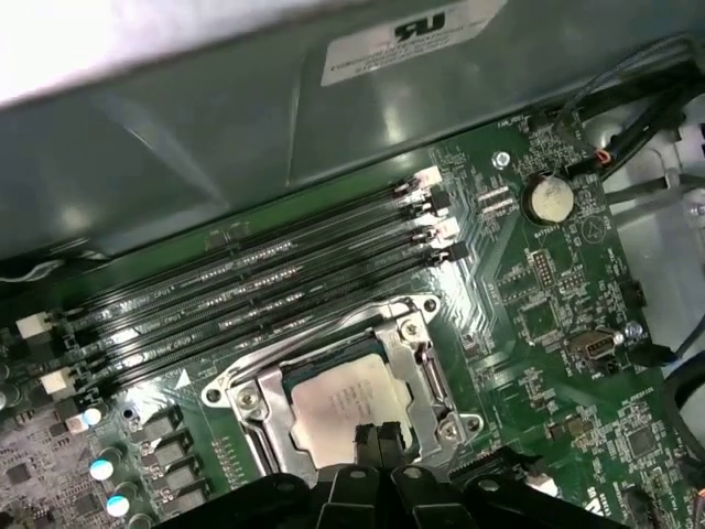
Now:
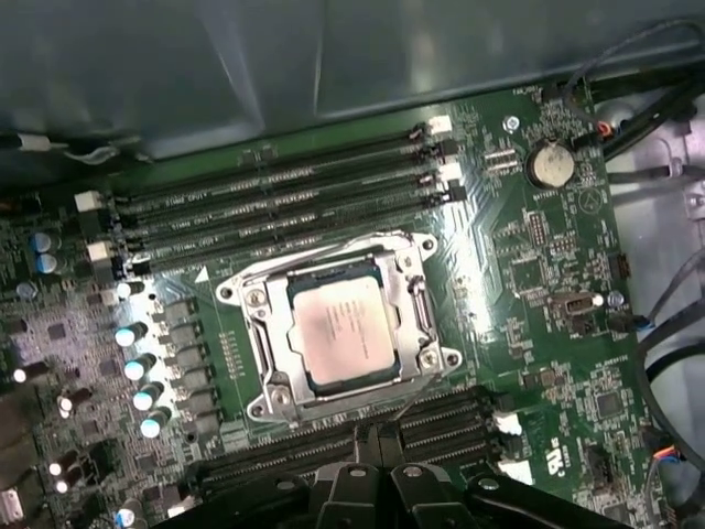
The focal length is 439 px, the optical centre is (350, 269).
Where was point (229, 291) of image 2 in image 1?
[216, 392]
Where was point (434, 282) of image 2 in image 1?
[442, 345]
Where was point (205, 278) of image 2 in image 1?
[186, 382]
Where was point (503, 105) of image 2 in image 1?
[490, 140]
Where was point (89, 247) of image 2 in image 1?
[43, 378]
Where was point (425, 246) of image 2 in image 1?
[427, 307]
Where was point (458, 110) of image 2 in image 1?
[443, 153]
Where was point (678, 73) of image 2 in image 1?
[660, 79]
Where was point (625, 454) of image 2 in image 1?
[664, 491]
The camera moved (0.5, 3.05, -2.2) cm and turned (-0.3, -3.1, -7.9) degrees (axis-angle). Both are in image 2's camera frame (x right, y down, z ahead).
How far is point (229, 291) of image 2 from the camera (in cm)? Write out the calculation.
Match in image 1: (216, 392)
Lens distortion: small
Corrected for the turn = (216, 392) rotated by (0.3, 3.1, 7.9) degrees = (227, 370)
Disparity in y = 370 - 291 = 79 px
Pixels from centre = 370 - 269 = 101 px
Depth = (focal length · move down - pixels from centre · move ahead) / disparity = (439 · 3.05 - 101 · (-2.2)) / 79 = (1338.95 - (-222.2)) / 79 = 1561.15 / 79 = 19.8 cm
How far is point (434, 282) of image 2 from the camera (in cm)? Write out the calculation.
Match in image 1: (442, 345)
Lens distortion: small
Corrected for the turn = (442, 345) rotated by (0.3, 3.1, 7.9) degrees = (456, 357)
Disparity in y = 357 - 282 = 75 px
Pixels from centre = 357 - 269 = 88 px
Depth = (focal length · move down - pixels from centre · move ahead) / disparity = (439 · 3.05 - 88 · (-2.2)) / 75 = (1338.95 - (-193.6)) / 75 = 1532.55 / 75 = 20.4 cm
